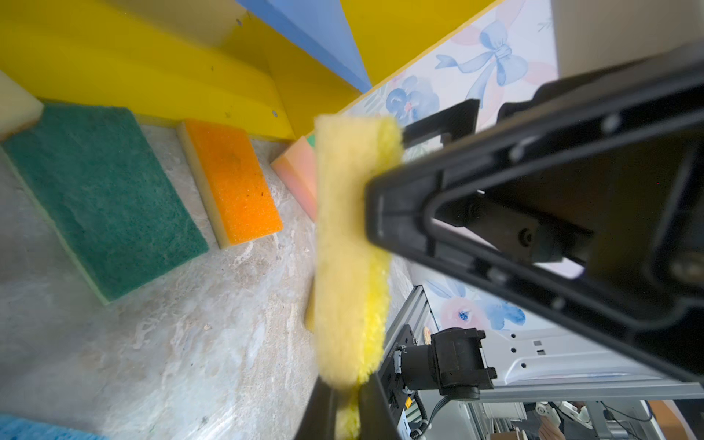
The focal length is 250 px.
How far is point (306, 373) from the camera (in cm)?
26.8
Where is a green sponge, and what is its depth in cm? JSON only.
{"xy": [84, 162], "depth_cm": 15.3}
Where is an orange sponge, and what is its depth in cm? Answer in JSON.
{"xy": [243, 214], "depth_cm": 24.1}
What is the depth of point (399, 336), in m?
0.475
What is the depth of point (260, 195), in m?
0.267
